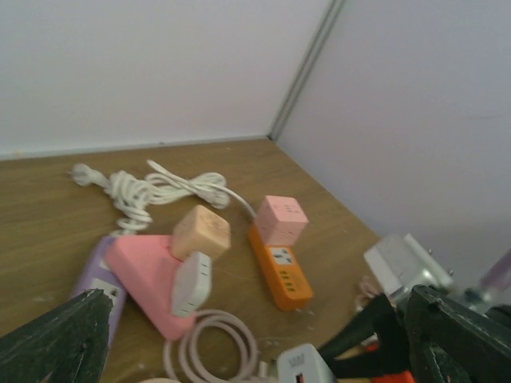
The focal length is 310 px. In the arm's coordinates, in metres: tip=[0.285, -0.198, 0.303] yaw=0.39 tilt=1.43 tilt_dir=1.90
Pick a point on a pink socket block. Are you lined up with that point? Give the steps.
Pink socket block: at (281, 219)
Where the gripper would land if lowered straight down: below the image
Gap right in the image ≈ 0.122 m
Gap up in the image ≈ 0.316 m
Image right, in the arm's axes = (cos(yaw), sin(yaw)) = (cos(0.39), sin(0.39)) = (0.925, 0.380)
Image up, in the arm's axes = (-sin(yaw), cos(yaw)) = (-0.380, 0.925)
Move = gap right × image right + gap up × image up = 0.122 × (0.925, 0.380) + 0.316 × (-0.380, 0.925) = (-0.007, 0.339) m
New position = tip + move = (0.285, -0.198) + (-0.007, 0.339) = (0.278, 0.141) m
Length of the move = √((-0.007)² + 0.339²) = 0.339 m
Lined up (within 0.02 m)? 0.339 ≥ 0.02, so no
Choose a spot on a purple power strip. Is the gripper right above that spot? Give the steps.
Purple power strip: at (97, 277)
Where the gripper would land if lowered straight down: below the image
Gap right in the image ≈ -0.092 m
Gap up in the image ≈ 0.176 m
Image right, in the arm's axes = (cos(yaw), sin(yaw)) = (cos(0.39), sin(0.39)) = (0.925, 0.380)
Image up, in the arm's axes = (-sin(yaw), cos(yaw)) = (-0.380, 0.925)
Move = gap right × image right + gap up × image up = -0.092 × (0.925, 0.380) + 0.176 × (-0.380, 0.925) = (-0.152, 0.128) m
New position = tip + move = (0.285, -0.198) + (-0.152, 0.128) = (0.133, -0.070) m
Length of the move = √((-0.152)² + 0.128²) = 0.199 m
Lined up (within 0.02 m)? 0.199 ≥ 0.02, so no
